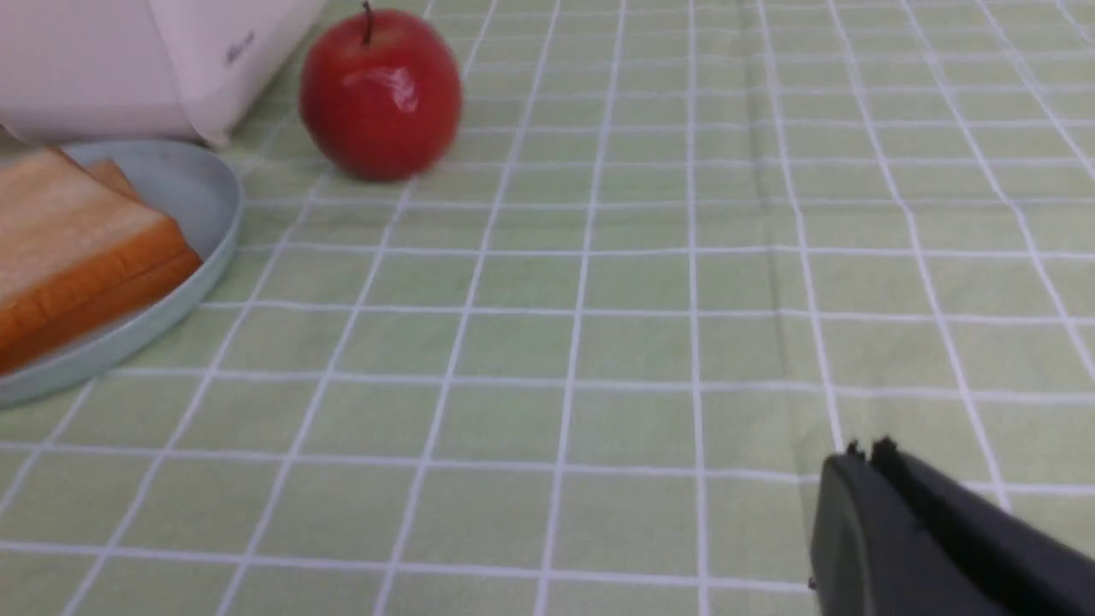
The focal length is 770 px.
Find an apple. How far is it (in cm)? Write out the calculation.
Pixel: (381, 95)
Endpoints: (317, 146), (446, 46)
Apparent span = sqrt((446 - 317)^2 + (146 - 46)^2) = 163 px
True span: about 8.1 cm
Depth = focal length * true span / apparent span = 770 * 8.1 / 163 = 38.3 cm
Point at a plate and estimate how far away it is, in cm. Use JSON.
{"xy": [201, 215], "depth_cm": 38.9}
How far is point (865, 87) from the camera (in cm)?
45.2
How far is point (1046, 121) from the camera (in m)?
0.412
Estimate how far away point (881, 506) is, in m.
0.093
